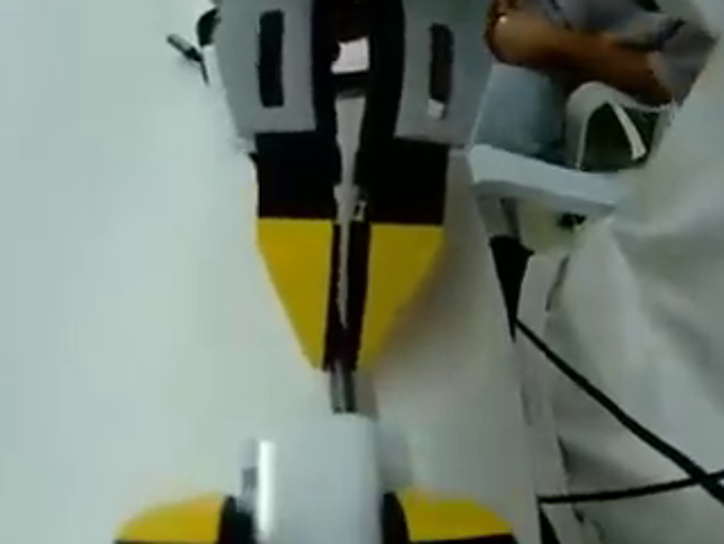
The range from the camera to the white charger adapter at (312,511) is 0.100 metres.
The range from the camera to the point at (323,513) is 0.100 metres.
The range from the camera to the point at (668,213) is 0.316 metres.
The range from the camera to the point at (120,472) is 0.132 metres.
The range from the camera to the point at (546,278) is 0.455 metres.
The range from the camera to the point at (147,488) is 0.130 metres.
